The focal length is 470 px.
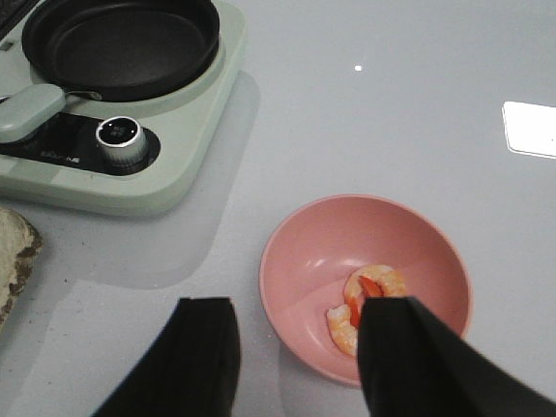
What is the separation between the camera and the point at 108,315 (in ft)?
1.129

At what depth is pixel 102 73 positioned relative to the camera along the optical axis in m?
0.411

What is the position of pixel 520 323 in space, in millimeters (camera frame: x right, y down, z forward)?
(177, 84, 347)

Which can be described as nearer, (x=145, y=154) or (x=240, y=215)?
(x=145, y=154)

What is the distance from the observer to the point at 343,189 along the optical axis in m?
0.416

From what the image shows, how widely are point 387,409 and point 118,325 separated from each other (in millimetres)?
294

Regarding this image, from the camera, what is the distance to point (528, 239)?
1.278 ft

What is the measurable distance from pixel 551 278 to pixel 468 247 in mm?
64

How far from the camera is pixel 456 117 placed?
47.3cm

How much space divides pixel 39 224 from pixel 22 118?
0.328 ft

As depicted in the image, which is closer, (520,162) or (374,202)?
(374,202)

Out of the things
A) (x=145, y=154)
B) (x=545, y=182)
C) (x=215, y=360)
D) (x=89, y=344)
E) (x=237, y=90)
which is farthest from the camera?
(x=237, y=90)

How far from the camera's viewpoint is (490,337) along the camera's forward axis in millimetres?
340

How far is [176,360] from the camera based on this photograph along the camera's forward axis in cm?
8.2

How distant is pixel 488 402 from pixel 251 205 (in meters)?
0.341

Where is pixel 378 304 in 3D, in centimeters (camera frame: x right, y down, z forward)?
(2.2, 2.0, 10.2)

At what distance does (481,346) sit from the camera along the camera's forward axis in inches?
13.22

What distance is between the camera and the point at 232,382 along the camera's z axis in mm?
98

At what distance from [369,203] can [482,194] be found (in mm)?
136

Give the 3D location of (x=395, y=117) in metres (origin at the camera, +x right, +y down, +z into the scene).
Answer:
(0.116, -0.090, 0.471)

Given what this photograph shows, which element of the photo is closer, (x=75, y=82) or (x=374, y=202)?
(x=374, y=202)

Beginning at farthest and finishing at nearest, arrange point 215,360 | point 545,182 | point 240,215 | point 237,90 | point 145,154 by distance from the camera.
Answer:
point 237,90 → point 545,182 → point 240,215 → point 145,154 → point 215,360

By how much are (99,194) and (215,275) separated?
0.102 meters
